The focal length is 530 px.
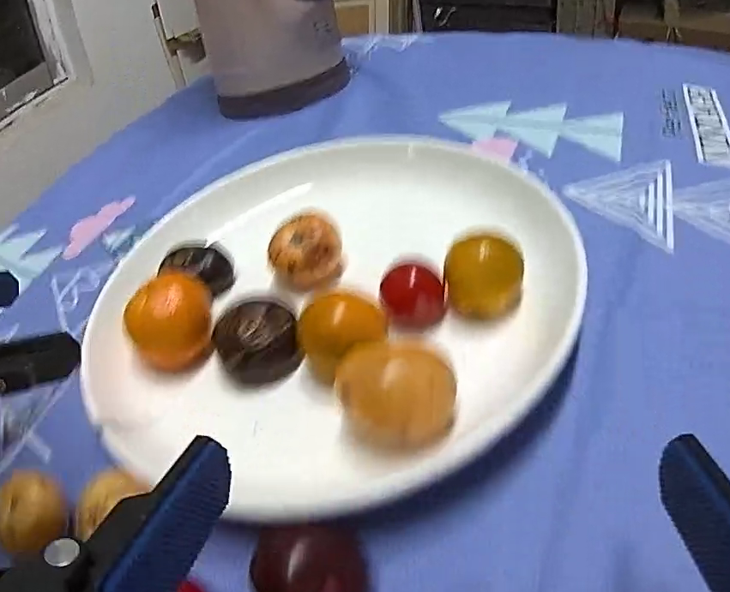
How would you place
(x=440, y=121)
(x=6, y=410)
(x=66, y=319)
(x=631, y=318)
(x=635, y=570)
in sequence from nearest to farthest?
(x=635, y=570), (x=631, y=318), (x=6, y=410), (x=66, y=319), (x=440, y=121)

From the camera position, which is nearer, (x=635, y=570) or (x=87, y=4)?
(x=635, y=570)

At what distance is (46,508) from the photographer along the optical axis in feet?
0.615

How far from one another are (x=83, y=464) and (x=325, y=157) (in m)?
0.242

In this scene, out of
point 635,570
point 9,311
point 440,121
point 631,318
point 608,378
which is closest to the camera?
point 635,570

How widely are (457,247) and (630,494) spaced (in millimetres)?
130

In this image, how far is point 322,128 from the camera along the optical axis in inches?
18.49

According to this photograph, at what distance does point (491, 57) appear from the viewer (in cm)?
54.3

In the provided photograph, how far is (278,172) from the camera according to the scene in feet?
1.140

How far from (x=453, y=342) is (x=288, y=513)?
0.113 metres

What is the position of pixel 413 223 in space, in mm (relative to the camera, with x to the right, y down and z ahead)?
(28, -43, 311)

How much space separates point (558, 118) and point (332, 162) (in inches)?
8.03

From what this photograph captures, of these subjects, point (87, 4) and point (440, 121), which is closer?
point (440, 121)

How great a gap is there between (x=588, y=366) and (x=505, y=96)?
325 mm

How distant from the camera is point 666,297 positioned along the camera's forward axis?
236 mm

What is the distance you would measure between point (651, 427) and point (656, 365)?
3.5 centimetres

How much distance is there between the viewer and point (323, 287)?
0.286 metres

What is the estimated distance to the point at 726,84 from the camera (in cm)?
42.5

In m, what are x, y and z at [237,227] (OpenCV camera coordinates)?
(-0.085, -0.044, 0.338)

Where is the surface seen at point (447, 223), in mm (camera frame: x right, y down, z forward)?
(48, -43, 303)

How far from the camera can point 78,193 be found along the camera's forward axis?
48.9 centimetres

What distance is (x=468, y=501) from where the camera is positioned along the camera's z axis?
185 mm

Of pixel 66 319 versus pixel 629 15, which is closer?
pixel 66 319
